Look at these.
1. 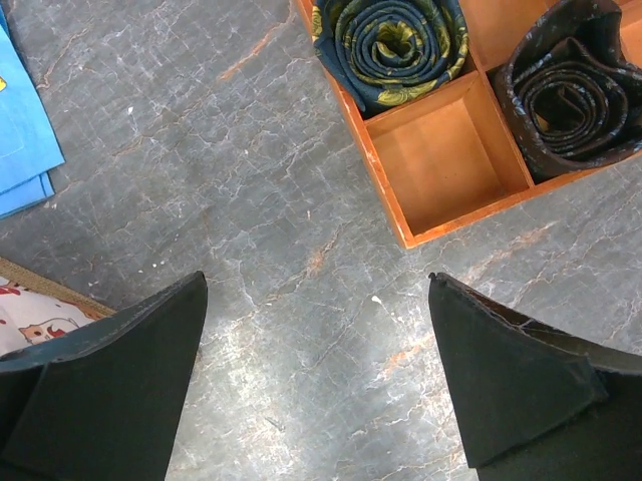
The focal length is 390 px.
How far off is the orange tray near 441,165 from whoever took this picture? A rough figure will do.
Approximately 30 cm
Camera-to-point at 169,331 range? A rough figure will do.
Approximately 11 cm
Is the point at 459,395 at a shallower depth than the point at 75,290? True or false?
True
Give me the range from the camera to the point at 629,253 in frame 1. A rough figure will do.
Approximately 29 cm
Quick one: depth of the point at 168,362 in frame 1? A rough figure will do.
Approximately 11 cm
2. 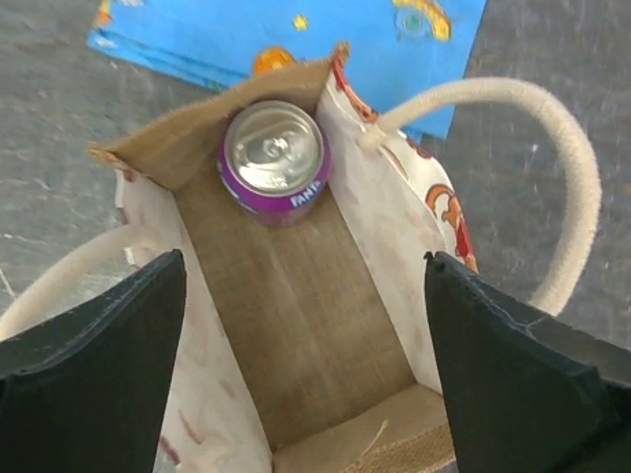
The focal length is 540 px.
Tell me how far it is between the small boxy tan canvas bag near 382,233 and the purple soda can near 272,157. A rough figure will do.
Approximately 9 cm
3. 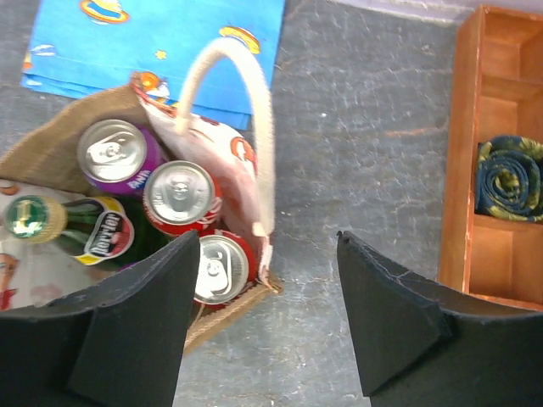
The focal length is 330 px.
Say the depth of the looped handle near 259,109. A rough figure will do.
Approximately 15 cm
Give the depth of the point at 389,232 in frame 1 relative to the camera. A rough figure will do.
Approximately 31 cm
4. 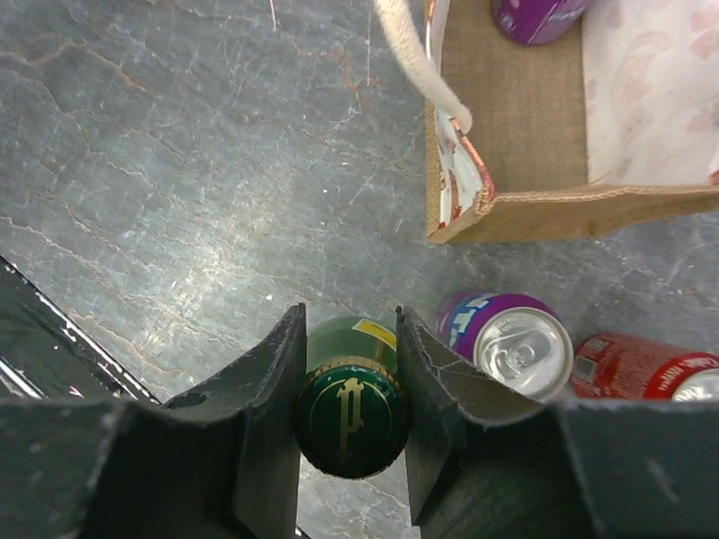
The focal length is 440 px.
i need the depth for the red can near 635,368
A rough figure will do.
Approximately 27 cm
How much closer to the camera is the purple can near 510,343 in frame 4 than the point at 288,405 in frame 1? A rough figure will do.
8 cm
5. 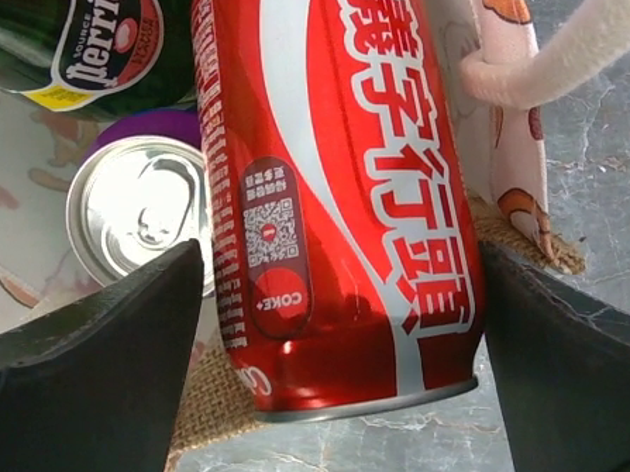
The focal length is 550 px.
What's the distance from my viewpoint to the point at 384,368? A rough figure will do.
Approximately 11 cm
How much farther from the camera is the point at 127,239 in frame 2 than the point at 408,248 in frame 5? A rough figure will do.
14 cm
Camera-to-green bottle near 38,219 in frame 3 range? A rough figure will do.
Approximately 19 cm
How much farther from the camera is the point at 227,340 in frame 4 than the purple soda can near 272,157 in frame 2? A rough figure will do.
6 cm
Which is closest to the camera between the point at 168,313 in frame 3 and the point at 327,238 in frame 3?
The point at 168,313 in frame 3
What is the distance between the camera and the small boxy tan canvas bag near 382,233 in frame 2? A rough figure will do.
Approximately 35 cm
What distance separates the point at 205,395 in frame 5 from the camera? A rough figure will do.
Approximately 16 cm
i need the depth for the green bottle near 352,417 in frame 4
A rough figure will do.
Approximately 10 cm
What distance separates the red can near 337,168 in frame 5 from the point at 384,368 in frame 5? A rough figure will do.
Approximately 4 cm
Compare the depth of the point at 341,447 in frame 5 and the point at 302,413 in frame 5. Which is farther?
The point at 341,447 in frame 5
